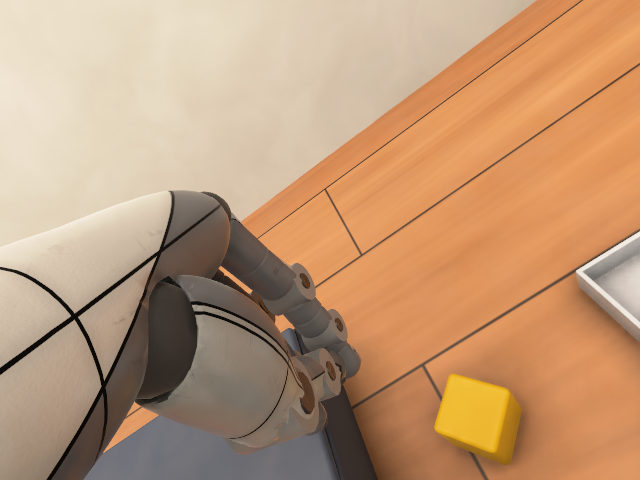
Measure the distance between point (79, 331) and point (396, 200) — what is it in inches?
13.83

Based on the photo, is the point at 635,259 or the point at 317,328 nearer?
the point at 317,328

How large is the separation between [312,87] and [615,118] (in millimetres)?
1443

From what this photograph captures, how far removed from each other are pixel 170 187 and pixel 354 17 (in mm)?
988

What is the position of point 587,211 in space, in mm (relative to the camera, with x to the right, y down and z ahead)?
(185, -20, 284)

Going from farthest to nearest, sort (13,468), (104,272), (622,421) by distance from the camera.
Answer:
(622,421), (104,272), (13,468)

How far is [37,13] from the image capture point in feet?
4.142

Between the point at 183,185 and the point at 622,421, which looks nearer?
the point at 622,421

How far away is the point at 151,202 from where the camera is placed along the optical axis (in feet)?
0.348

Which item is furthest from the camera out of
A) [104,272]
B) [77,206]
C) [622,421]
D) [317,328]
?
[77,206]

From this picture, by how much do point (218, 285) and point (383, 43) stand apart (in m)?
1.725

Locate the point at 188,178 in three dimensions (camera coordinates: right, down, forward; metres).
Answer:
(-0.552, -0.258, 1.728)

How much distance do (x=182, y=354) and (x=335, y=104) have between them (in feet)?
5.681

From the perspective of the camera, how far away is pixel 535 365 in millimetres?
247

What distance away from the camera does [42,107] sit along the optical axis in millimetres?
1420

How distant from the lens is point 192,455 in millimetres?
275

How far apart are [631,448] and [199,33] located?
61.64 inches

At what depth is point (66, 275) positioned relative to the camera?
0.067 m

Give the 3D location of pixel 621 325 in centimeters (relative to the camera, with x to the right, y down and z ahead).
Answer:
(17.1, 4.9, 23.4)

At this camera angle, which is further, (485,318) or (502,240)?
(502,240)

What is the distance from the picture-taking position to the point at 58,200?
163.2 cm

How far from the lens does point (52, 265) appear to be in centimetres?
6.7

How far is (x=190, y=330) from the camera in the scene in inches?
3.32
